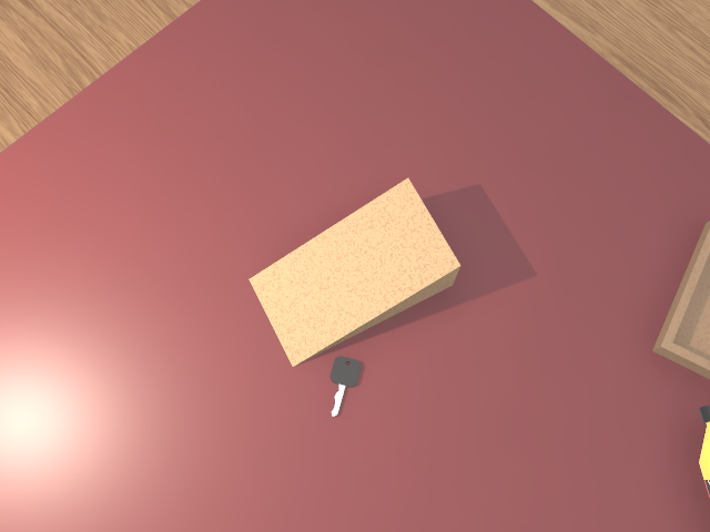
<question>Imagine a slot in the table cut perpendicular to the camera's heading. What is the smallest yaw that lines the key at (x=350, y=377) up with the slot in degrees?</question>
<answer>75°</answer>
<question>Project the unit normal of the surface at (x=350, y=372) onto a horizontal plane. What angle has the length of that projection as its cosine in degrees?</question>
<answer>90°</answer>
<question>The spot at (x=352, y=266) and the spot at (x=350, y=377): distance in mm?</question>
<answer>99 millimeters</answer>
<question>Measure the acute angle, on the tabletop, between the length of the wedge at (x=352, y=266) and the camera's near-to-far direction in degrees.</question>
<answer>63°</answer>
